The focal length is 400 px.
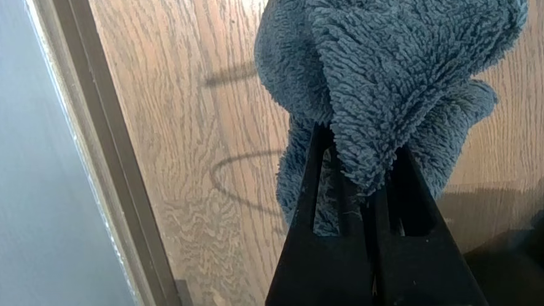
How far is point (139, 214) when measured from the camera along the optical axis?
1.810 feet

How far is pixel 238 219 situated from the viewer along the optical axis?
57.7cm

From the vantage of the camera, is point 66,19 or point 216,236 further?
point 216,236

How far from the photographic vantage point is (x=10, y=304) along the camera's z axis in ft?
1.28

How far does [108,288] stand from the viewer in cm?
51.7

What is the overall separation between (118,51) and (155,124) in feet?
0.32

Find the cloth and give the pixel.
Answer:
(387, 37)

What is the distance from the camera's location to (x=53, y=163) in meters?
0.43

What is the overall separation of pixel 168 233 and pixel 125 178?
12.0 centimetres

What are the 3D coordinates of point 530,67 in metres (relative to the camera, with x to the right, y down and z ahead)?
(0.304, -0.101, 0.431)

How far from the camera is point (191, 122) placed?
20.46 inches

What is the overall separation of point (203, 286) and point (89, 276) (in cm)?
20.0

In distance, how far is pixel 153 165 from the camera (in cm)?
55.4

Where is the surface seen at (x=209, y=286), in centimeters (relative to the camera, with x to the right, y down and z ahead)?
(-9.4, 20.5, 64.2)

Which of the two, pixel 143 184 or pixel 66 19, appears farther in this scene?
pixel 143 184

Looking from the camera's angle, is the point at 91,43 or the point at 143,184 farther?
the point at 143,184

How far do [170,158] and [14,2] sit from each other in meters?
0.24

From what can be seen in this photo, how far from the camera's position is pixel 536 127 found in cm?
46.2
